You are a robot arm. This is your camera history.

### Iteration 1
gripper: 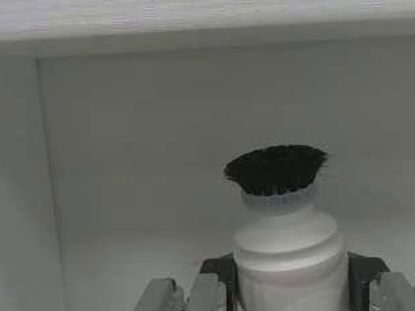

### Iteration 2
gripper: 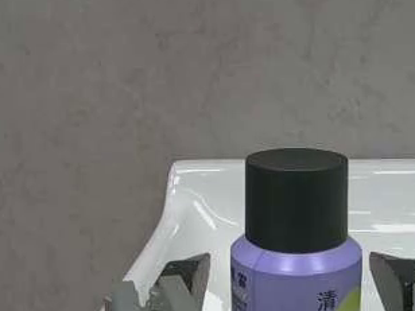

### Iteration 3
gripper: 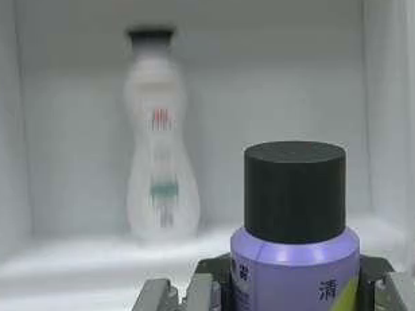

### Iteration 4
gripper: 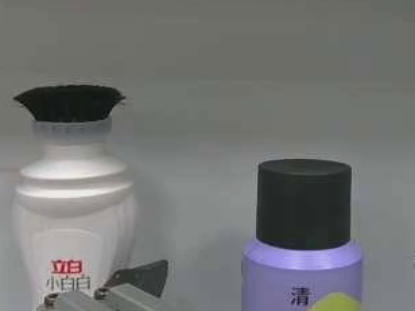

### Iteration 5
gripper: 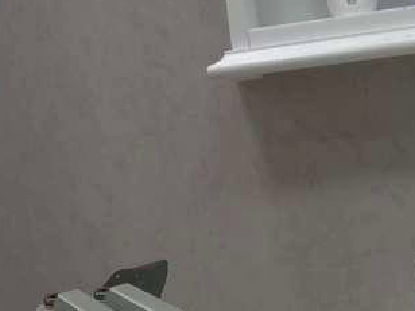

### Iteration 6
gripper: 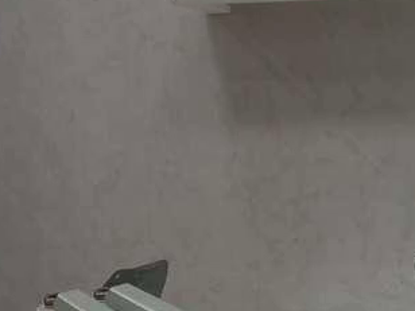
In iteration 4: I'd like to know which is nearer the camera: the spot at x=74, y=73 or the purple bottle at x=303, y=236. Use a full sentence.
Of the spot at x=74, y=73 and the purple bottle at x=303, y=236, the lower depth value goes to the purple bottle at x=303, y=236.
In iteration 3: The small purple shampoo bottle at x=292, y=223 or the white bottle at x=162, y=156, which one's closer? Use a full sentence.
Looking at the white bottle at x=162, y=156 and the small purple shampoo bottle at x=292, y=223, the camera sits closer to the small purple shampoo bottle.
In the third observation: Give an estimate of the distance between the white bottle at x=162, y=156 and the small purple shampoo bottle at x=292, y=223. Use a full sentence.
The small purple shampoo bottle at x=292, y=223 lies at a distance from the white bottle at x=162, y=156 of about 195 millimeters.
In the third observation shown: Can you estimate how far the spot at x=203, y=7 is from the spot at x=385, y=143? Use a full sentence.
distance from the spot at x=385, y=143 to the spot at x=203, y=7 is roughly 174 millimeters
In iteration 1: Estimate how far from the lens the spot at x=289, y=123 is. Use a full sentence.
The estimated depth of the spot at x=289, y=123 from the camera is 212 millimeters.
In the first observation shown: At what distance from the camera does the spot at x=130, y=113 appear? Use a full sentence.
The distance from the camera to the spot at x=130, y=113 is 214 millimeters.
